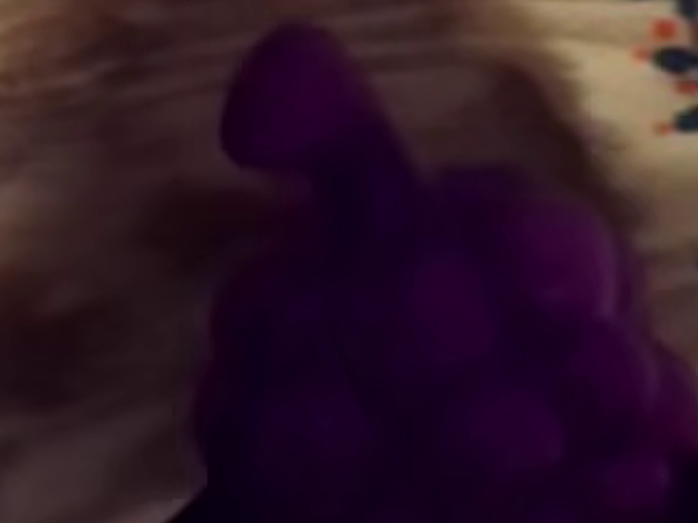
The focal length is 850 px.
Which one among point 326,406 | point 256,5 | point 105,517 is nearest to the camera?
point 326,406

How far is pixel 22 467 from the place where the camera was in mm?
144

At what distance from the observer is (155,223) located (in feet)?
0.43

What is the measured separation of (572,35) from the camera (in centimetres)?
12.5

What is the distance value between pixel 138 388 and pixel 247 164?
43mm

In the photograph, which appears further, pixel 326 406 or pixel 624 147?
pixel 624 147

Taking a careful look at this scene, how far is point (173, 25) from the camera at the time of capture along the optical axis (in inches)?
4.80

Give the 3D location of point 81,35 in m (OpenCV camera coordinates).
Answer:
(-0.041, -0.034, 0.121)

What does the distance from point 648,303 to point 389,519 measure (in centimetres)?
6.7

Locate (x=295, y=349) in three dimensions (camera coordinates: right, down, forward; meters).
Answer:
(-0.007, 0.011, 0.103)

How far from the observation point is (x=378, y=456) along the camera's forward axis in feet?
0.32

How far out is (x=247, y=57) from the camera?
0.12 metres

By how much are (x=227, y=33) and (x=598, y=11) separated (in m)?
0.06

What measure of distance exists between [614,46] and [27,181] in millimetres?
95

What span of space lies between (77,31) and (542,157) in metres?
0.07

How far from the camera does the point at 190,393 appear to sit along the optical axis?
0.465ft

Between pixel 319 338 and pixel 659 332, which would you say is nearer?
pixel 319 338

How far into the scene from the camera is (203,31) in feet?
0.40

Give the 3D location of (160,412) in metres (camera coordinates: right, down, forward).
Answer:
(-0.033, 0.026, 0.142)

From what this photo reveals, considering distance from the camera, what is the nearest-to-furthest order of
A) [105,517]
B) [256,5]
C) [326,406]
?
[326,406] → [256,5] → [105,517]

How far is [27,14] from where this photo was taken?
0.390ft
